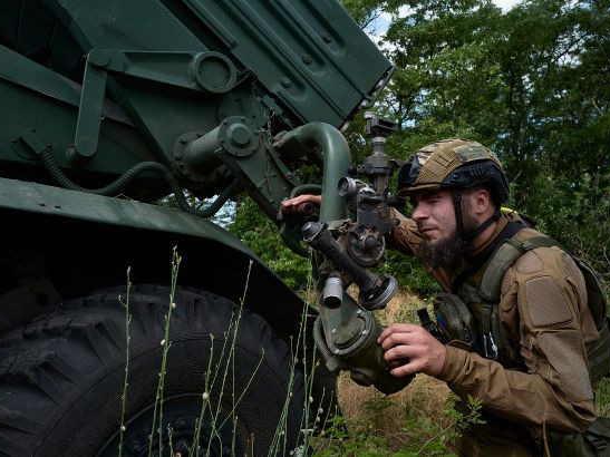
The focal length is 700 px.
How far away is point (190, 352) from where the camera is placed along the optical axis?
2495mm

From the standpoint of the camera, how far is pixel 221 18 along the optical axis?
357 centimetres

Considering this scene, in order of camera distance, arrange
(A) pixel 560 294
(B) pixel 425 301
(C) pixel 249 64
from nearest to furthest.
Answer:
(A) pixel 560 294, (C) pixel 249 64, (B) pixel 425 301

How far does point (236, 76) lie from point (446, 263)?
1415 millimetres

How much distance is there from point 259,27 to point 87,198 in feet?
5.38

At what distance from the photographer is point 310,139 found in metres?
3.20

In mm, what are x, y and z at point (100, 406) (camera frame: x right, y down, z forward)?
(-658, 573, 2237)

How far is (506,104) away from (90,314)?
2299 cm

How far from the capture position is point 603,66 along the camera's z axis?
22.0 meters

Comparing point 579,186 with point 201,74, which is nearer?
point 201,74

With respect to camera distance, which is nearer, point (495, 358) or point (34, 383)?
point (34, 383)

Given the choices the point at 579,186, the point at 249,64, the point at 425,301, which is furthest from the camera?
the point at 579,186

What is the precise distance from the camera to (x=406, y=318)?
6.46 m

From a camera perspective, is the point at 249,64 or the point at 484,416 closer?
the point at 484,416

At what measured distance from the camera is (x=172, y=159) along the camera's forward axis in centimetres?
336

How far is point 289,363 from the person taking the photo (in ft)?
9.37

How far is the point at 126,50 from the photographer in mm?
3197

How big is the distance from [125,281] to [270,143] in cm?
93

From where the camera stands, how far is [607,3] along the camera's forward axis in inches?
821

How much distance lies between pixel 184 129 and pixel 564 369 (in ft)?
6.65

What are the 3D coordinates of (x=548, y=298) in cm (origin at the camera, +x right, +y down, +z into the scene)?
(88, 25, 252)

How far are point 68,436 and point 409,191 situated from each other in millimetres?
1699

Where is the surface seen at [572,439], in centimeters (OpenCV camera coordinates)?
(108, 85, 282)
